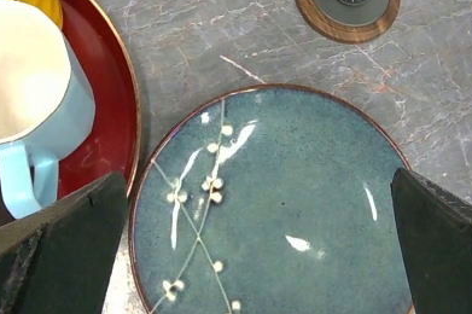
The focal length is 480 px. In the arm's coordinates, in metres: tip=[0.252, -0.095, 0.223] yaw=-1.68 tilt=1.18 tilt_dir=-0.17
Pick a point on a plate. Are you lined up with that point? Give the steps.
Plate: pixel (287, 309)
Where the gripper would land if it went straight down: (223, 231)
Error right in the image ≈ 0.046 m
Error up in the image ≈ -0.054 m
Image right, in the arm's axes = (cos(yaw), sin(yaw)) = (cos(-1.68), sin(-1.68)) = (-0.109, -0.994)
Image up, in the arm's axes = (-sin(yaw), cos(yaw)) = (0.994, -0.109)
Move = error right × image right + error up × image up = 0.046 × (-0.109, -0.994) + (-0.054) × (0.994, -0.109) = (-0.059, -0.040) m
Target = tip + move = (0.252, -0.095) + (-0.059, -0.040) = (0.193, -0.135) m
Length of the move = √((-0.059)² + (-0.040)²) = 0.071 m
Lined up (within 0.02 m)? 0.071 ≥ 0.02, so no
